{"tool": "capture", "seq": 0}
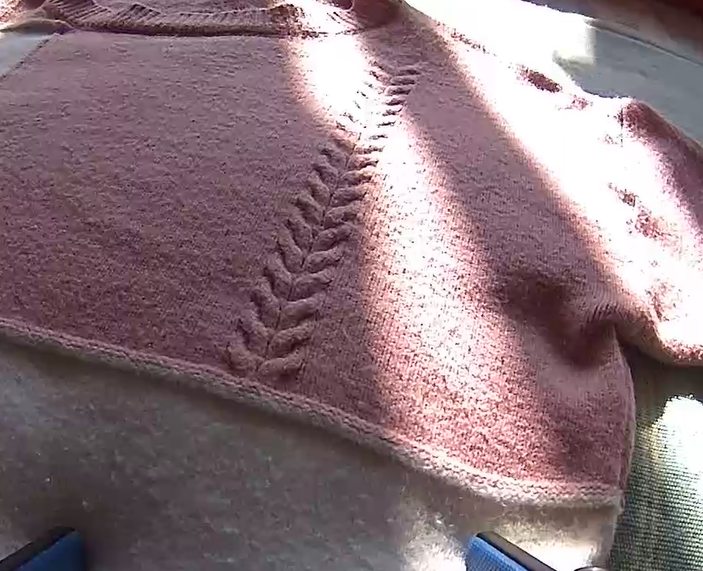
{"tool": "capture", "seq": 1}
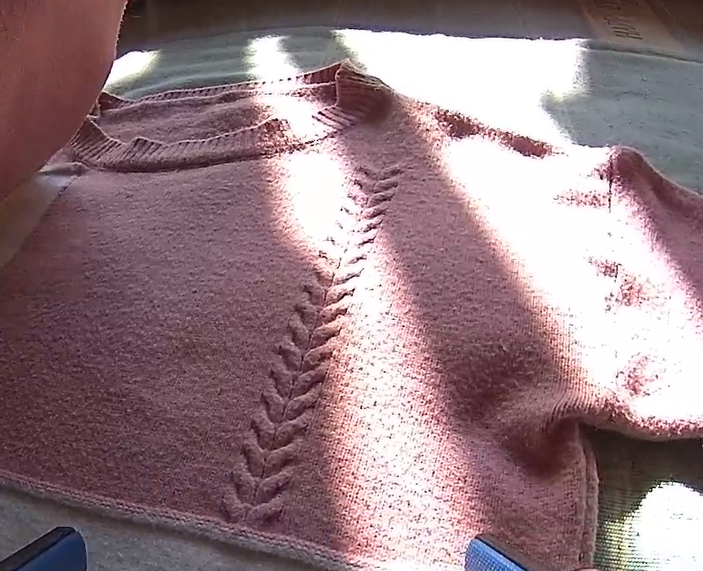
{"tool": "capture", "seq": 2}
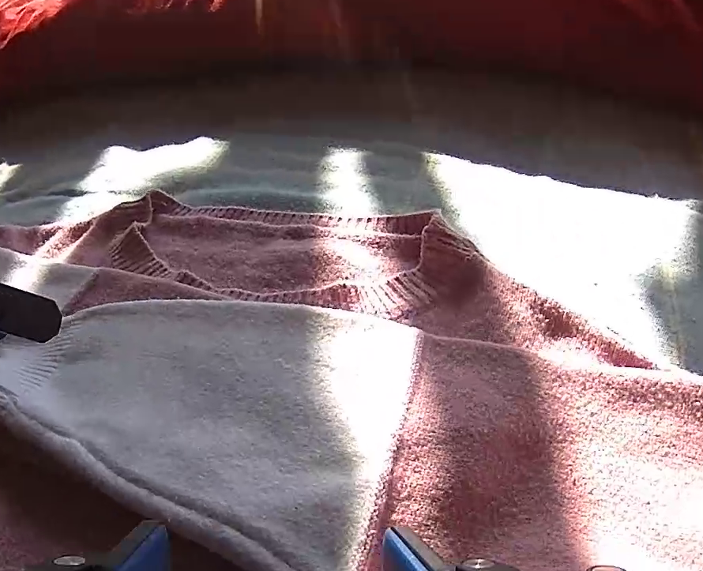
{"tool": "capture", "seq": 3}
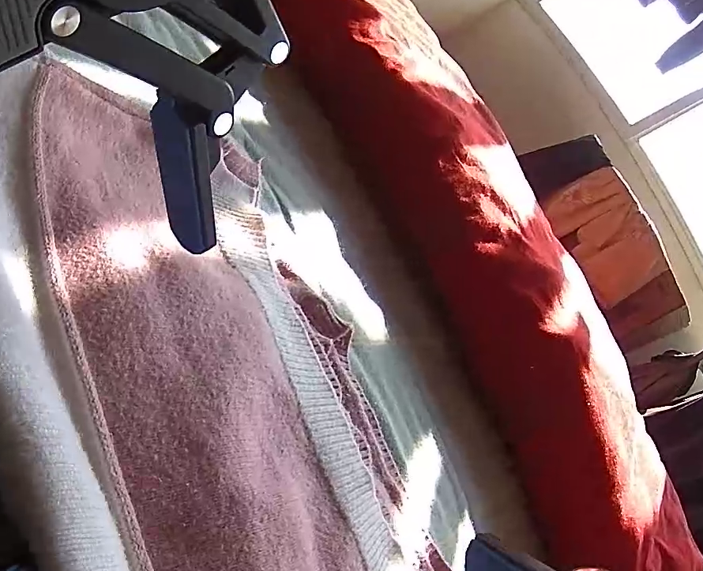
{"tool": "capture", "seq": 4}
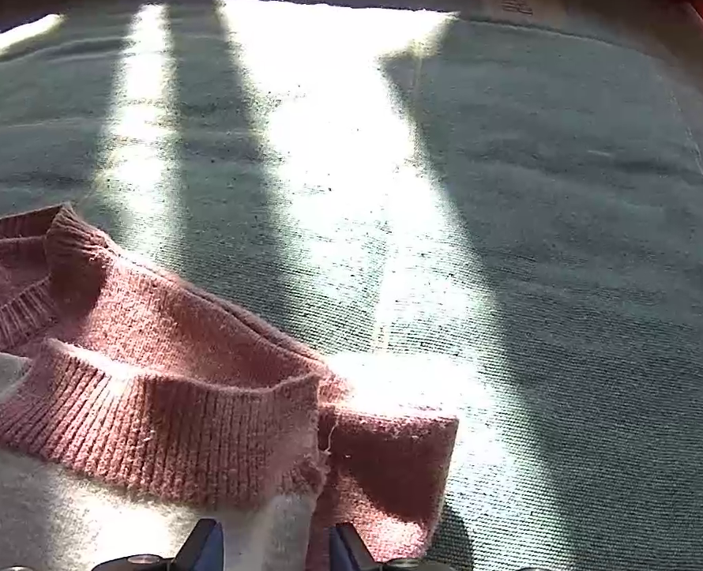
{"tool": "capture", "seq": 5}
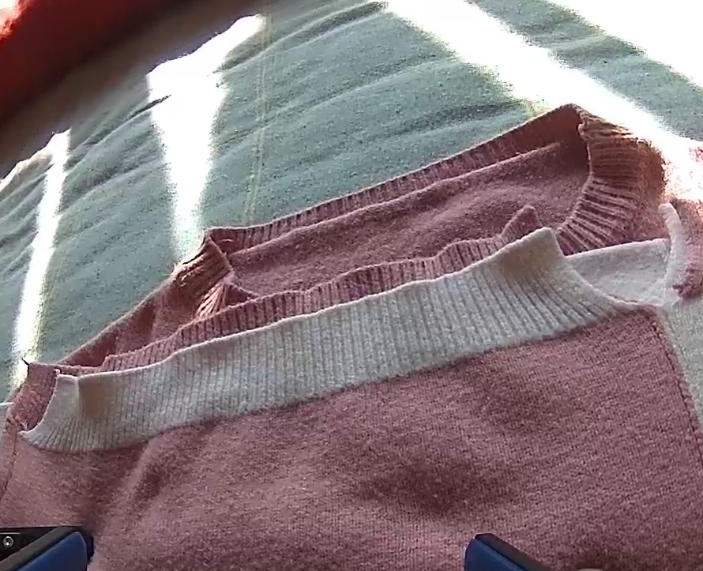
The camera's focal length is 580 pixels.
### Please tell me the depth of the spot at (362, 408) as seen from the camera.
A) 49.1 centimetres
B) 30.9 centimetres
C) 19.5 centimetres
C

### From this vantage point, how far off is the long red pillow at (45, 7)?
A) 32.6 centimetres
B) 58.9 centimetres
B

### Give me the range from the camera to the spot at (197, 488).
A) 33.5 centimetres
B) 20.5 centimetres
B

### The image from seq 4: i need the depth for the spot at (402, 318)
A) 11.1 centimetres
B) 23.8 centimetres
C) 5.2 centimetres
B

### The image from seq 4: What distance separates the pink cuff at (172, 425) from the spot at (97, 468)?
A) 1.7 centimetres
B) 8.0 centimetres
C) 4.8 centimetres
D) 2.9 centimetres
D

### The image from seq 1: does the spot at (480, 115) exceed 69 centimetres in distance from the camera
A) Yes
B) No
B

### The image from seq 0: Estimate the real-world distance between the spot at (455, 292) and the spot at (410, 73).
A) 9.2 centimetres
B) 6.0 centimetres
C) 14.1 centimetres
C

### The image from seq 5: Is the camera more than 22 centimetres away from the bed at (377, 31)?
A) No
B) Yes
B

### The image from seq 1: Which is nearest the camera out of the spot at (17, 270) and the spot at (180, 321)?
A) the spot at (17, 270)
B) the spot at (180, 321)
B

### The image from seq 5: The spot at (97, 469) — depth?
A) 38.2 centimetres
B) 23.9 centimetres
B

